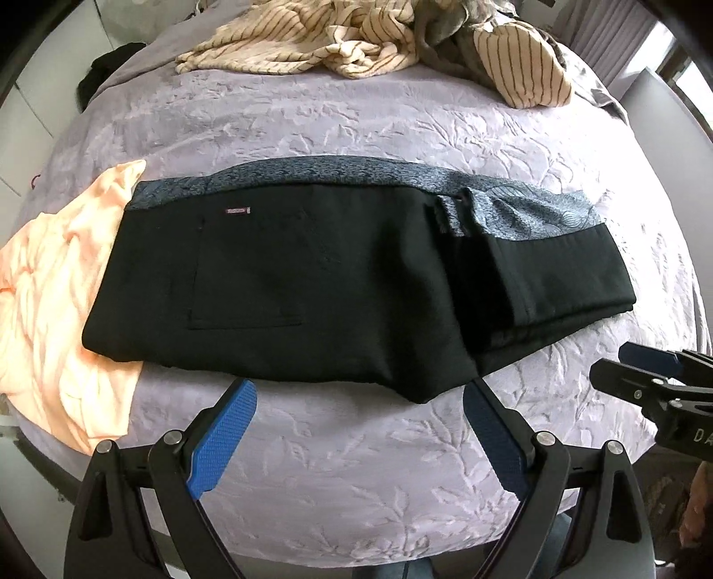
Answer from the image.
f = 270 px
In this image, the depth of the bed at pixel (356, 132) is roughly 26.9 centimetres.
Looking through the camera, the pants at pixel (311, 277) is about 21.1 centimetres away.
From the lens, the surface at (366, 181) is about 23.2 centimetres away.
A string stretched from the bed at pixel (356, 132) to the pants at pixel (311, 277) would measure 18.6 centimetres.
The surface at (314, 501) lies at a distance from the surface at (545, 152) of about 48.9 centimetres.
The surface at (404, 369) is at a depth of 19.1 centimetres.
